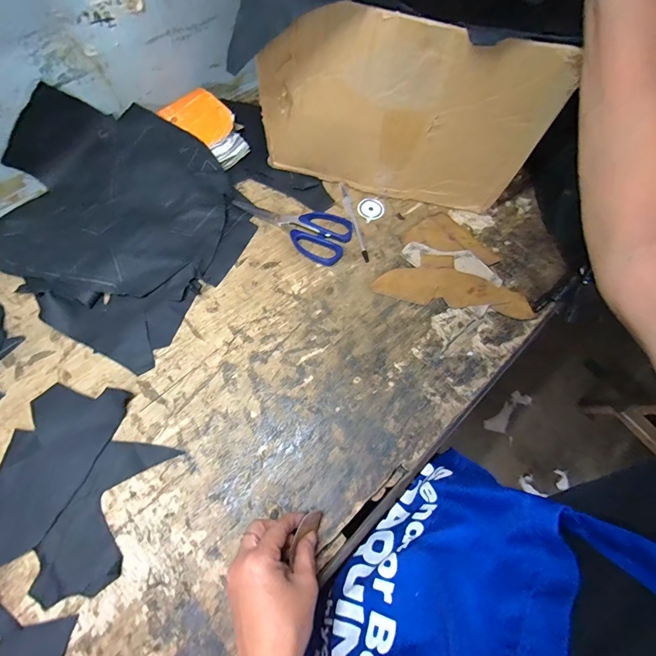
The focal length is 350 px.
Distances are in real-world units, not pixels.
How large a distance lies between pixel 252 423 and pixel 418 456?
0.188 metres

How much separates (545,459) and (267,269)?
108.9 centimetres

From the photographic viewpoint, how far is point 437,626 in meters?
0.254

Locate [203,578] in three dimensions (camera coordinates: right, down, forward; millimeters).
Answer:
(-117, 236, 334)

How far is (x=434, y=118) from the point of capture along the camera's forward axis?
1.354 feet

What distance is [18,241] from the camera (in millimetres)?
481

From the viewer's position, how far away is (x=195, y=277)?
46.4 cm

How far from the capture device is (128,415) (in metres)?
0.395

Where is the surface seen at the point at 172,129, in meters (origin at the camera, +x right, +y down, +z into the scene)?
(-0.232, -0.296, 0.528)

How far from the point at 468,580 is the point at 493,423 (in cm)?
98.5

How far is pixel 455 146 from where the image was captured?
45.4 centimetres

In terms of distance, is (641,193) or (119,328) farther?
(119,328)

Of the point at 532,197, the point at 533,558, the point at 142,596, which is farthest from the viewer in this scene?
the point at 532,197

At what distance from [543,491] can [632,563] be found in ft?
3.469

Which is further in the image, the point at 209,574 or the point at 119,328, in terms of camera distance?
the point at 119,328

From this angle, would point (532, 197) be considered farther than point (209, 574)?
Yes

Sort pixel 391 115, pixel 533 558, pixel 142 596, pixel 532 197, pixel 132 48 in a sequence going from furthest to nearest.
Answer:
pixel 532 197 → pixel 132 48 → pixel 391 115 → pixel 142 596 → pixel 533 558

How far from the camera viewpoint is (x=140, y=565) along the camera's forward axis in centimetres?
33.7

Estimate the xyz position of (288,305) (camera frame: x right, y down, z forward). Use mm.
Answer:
(-51, -30, 464)

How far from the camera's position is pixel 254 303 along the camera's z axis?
0.463 metres

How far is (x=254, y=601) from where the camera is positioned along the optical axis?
26.4 cm

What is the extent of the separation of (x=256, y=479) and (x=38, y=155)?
1.727 ft

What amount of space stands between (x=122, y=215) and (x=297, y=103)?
0.902 ft
